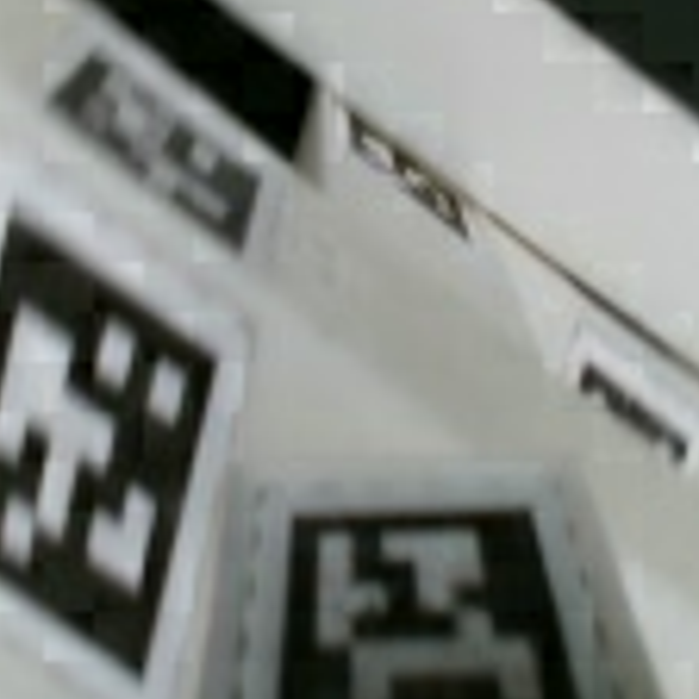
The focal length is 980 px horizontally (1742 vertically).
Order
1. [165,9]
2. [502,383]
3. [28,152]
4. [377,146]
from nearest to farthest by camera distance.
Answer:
[28,152], [502,383], [377,146], [165,9]

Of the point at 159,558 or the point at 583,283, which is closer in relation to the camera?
the point at 159,558

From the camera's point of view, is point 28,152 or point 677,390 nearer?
point 28,152

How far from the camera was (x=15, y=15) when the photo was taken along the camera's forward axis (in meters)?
0.097

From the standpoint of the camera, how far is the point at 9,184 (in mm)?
86

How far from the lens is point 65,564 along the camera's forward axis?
0.304ft

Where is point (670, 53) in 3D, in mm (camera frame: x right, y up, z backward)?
(60, 31, -184)

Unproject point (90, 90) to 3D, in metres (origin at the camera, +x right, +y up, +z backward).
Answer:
(-0.025, 0.014, -0.097)

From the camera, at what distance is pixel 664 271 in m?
0.164

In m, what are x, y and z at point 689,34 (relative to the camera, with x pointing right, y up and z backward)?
(0.063, 0.033, -0.183)

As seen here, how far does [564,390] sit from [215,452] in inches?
1.86

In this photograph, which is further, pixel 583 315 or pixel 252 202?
pixel 583 315

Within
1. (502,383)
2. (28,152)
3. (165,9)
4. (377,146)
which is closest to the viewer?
(28,152)

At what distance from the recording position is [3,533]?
9.2 cm

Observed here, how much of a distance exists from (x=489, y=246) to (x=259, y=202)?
0.201 feet

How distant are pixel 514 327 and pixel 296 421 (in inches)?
2.18

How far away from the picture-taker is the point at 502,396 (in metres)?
0.107

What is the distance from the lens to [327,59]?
0.512 feet

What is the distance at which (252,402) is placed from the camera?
9.1cm

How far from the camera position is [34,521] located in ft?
0.301

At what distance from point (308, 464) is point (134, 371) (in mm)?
17
